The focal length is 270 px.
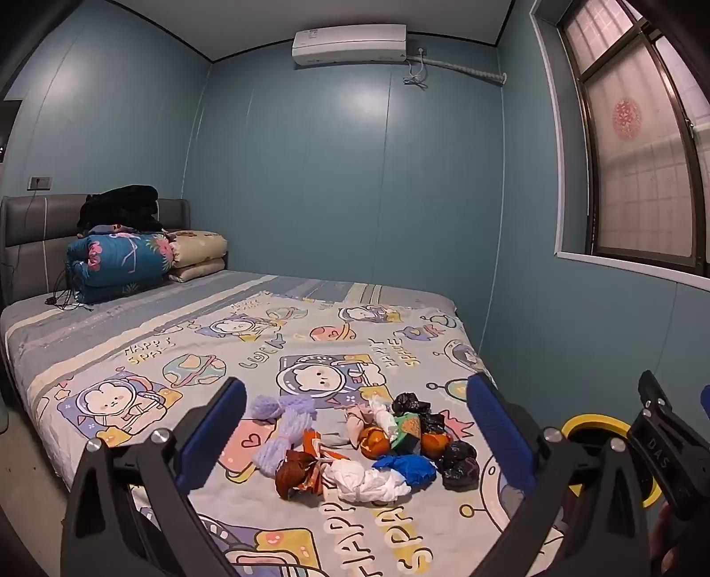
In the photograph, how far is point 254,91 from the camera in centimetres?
174.5

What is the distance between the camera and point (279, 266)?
202.0cm

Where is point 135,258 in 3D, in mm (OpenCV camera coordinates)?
(-1150, -228, 1071)

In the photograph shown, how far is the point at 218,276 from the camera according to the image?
5.995ft

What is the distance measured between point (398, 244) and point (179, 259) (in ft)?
4.808

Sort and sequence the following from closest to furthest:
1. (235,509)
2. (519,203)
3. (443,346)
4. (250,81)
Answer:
(235,509) → (443,346) → (519,203) → (250,81)

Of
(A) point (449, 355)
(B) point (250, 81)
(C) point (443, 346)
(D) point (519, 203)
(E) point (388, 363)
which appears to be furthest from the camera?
(B) point (250, 81)

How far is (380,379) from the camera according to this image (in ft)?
2.158

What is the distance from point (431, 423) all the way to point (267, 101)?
2464 mm

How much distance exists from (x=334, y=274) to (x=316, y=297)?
556 millimetres

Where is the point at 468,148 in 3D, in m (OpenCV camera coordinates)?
(0.793, -1.070, 1.577)

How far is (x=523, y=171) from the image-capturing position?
4.024ft

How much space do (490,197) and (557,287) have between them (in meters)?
0.997

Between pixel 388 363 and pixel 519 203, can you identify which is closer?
pixel 388 363

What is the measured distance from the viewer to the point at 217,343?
2.459 feet

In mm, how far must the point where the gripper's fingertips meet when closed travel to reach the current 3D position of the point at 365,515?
287

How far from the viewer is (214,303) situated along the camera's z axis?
1.167 meters

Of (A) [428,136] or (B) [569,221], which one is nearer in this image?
(B) [569,221]

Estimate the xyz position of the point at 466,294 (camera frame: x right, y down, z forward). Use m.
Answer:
(0.774, -0.054, 1.803)

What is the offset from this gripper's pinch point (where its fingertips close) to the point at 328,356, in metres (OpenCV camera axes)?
(-0.078, 0.121, 0.639)

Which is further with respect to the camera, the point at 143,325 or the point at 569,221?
the point at 569,221

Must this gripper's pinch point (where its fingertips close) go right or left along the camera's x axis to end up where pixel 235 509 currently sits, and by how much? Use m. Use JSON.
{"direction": "left", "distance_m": 0.156}

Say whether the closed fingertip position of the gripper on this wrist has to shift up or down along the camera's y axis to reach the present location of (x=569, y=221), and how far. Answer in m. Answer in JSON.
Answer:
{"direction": "up", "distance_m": 0.374}

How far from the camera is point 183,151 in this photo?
1.911 meters

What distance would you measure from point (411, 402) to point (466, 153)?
176.7 cm

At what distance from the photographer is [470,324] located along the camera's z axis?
1.841 meters

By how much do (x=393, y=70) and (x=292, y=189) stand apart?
4.153 ft
